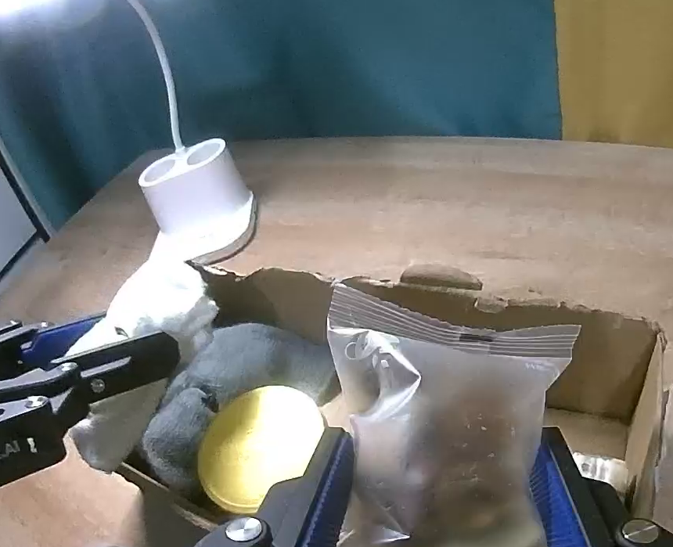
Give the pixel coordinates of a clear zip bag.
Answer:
[448,419]

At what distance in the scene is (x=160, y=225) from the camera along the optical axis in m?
0.453

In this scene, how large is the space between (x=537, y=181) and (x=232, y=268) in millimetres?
265

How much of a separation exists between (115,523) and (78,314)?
0.797 feet

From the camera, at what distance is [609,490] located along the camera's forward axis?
0.079m

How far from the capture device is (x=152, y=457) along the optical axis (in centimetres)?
22.4

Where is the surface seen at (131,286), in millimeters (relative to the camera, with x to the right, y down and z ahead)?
(-92, 4, 201)

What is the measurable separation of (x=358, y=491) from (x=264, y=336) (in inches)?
6.40

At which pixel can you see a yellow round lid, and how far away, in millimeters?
(256,450), 177 millimeters

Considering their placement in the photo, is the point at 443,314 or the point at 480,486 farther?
the point at 443,314

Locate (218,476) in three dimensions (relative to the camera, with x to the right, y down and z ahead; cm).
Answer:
(-4.9, 7.7, 17.4)

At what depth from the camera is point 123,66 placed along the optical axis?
59.5cm

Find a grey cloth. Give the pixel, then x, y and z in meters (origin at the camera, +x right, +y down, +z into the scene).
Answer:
(244, 372), at (-0.050, 0.051, 0.248)

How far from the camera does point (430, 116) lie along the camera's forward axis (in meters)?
0.469

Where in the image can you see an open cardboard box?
(643, 379)

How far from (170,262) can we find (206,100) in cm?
45.0

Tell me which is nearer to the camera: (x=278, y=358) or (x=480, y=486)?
(x=480, y=486)

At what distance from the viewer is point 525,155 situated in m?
0.409

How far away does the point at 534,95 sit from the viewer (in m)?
0.399

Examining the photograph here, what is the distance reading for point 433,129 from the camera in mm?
479

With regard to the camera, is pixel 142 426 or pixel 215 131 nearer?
pixel 142 426
